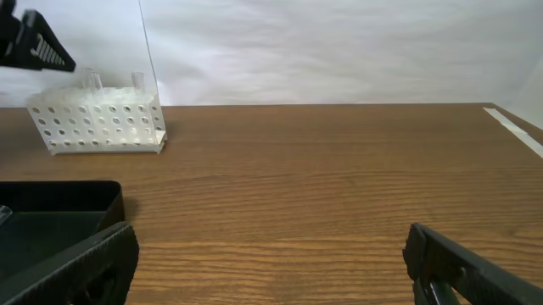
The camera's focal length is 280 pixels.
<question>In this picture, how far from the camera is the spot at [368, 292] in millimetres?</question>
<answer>That's 258 mm.</answer>
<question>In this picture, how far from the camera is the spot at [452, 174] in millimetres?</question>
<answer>That's 415 mm.</answer>
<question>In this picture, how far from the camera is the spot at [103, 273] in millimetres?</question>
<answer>That's 80 mm.</answer>
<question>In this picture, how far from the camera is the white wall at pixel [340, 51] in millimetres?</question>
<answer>That's 569 mm.</answer>
